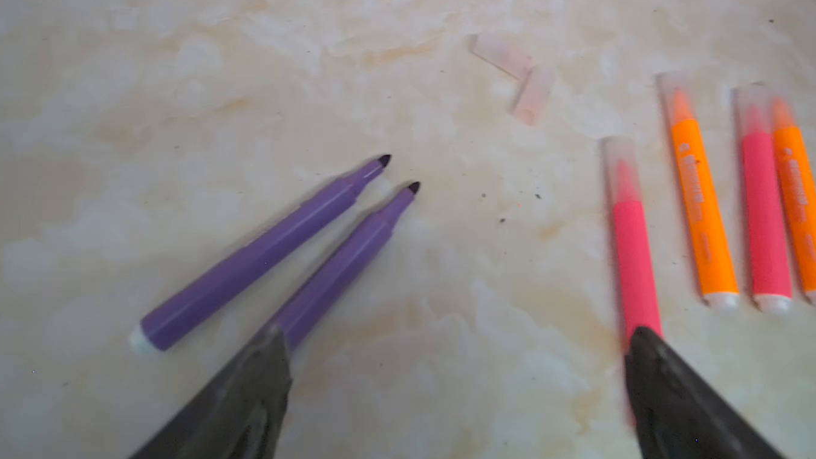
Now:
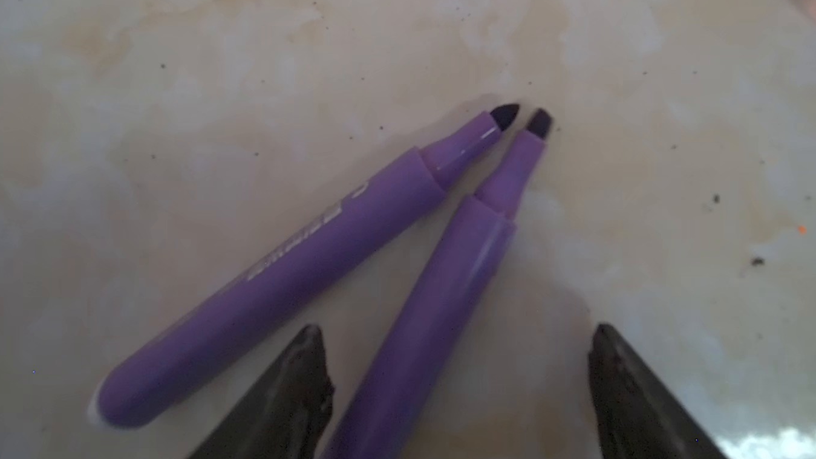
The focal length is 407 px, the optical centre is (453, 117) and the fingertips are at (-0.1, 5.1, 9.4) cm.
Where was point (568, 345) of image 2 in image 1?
[419, 271]
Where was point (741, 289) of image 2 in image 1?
[496, 233]
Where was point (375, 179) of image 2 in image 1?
[319, 192]
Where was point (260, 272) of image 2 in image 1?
[241, 249]
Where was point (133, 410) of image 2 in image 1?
[161, 336]
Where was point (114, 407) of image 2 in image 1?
[151, 333]
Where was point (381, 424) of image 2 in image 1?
[299, 320]
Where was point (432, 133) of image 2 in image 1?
[348, 172]
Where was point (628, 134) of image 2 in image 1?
[443, 169]
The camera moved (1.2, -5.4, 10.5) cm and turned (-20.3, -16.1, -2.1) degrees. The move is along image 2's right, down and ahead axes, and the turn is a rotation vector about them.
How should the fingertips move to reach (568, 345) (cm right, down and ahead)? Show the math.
Same point in image 1: (419, 271)
Lens distortion: small
With the camera's turn undone = (419, 271) rotated by (20.3, 16.1, 2.1) degrees = (531, 121)
Shift in y = 121 - 345 = -224 px
Pixels from centre = 121 - 117 = 4 px
Depth = (focal length * move down - pixels from centre * move ahead) / shift = (407 * (-5.4) - 4 * 10.5) / (-224) = (-2197.8 - 42) / (-224) = -2239.8 / (-224) = 10.0 cm
Right of the camera ≈ 2.8 cm
Down from the camera ≈ 5.2 cm
From the fingertips = (right, down, depth) - fingertips = (2.8, 5.2, 10.0) - (-0.1, 5.1, 9.4) = (2.9, 0.1, 0.6) cm
Between the fingers? maybe
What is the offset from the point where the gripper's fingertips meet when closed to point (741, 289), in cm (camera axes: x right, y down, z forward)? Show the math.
Same point in image 1: (496, 233)
Lens distortion: small
With the camera's turn undone = (496, 233) rotated by (20.3, 16.1, 2.1) degrees = (614, 91)
Shift in y = 91 - 289 = -198 px
Pixels from centre = 91 - 117 = -26 px
Depth = (focal length * move down - pixels from centre * move ahead) / shift = (407 * (-5.4) - (-26) * 10.5) / (-198) = (-2197.8 - (-273)) / (-198) = -1924.8 / (-198) = 9.7 cm
Right of the camera ≈ 6.9 cm
Down from the camera ≈ 3.9 cm
From the fingertips = (right, down, depth) - fingertips = (6.9, 3.9, 9.7) - (-0.1, 5.1, 9.4) = (7.0, -1.2, 0.3) cm
Between the fingers? no
